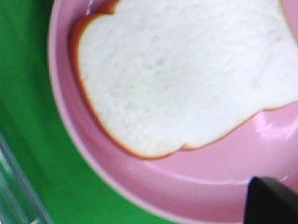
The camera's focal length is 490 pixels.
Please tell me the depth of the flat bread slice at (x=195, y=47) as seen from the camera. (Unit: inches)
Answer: About 11.1 in.
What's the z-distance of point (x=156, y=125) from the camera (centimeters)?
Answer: About 28.2 cm.
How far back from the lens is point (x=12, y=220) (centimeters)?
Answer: About 29.1 cm.
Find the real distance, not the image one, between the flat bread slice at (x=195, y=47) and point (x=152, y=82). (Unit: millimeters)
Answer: About 32 mm.
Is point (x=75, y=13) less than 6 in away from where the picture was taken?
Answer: Nope.
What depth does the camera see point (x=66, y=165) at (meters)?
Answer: About 0.296 m.
